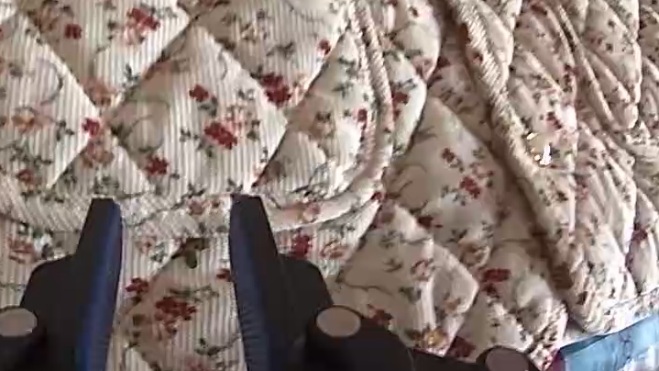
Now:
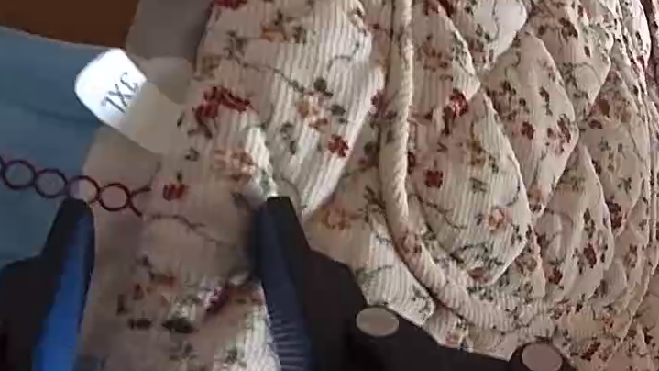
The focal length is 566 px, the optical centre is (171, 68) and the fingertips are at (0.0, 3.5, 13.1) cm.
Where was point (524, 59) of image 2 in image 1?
out of view
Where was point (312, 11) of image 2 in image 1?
out of view
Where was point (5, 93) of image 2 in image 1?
out of view
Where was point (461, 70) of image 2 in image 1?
out of view
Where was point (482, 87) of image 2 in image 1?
[19, 10]
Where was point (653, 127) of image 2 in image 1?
out of view
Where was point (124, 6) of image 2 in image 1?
out of view
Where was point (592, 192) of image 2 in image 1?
[206, 68]
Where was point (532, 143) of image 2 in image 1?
[81, 41]
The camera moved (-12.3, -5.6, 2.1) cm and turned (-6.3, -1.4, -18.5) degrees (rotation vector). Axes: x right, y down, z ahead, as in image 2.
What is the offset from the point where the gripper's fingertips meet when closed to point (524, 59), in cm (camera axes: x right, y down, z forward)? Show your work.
Same point in image 1: out of view, so can't triangulate
Depth by eye ~ 15.6 cm
Right of the camera ~ 11.3 cm
Down from the camera ~ -0.3 cm
Offset = (right, down, depth) - fingertips = (11.3, -0.3, 15.6) - (0.0, 3.5, 13.1) = (11.3, -3.8, 2.5) cm
Between the fingers? no
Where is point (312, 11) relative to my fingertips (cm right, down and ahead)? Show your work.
Same point in image 1: out of view, so can't triangulate
Depth by eye ~ 14.0 cm
Right of the camera = (x - centre x) * depth / focal length = (312 - 171) * 14.0 / 566 = 3.5 cm
Down from the camera = (y - centre y) * depth / focal length = (11 - 68) * 14.0 / 566 = -1.4 cm
Offset = (right, down, depth) - fingertips = (3.5, -1.4, 14.0) - (0.0, 3.5, 13.1) = (3.5, -4.9, 0.9) cm
Between the fingers? no
